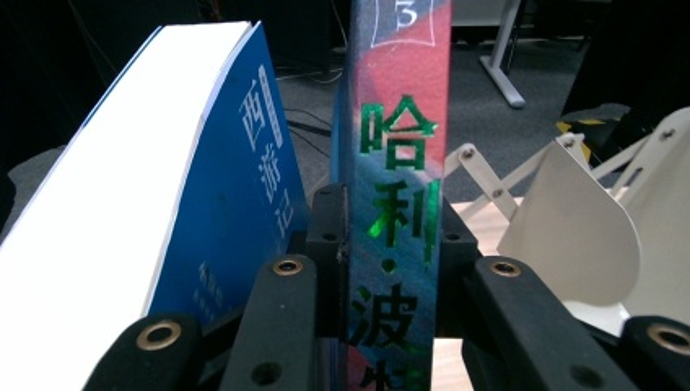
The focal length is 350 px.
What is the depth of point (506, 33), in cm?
174.5
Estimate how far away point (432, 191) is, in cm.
6.8
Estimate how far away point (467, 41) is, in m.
2.129
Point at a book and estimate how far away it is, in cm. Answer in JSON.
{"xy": [391, 116], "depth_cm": 6.6}
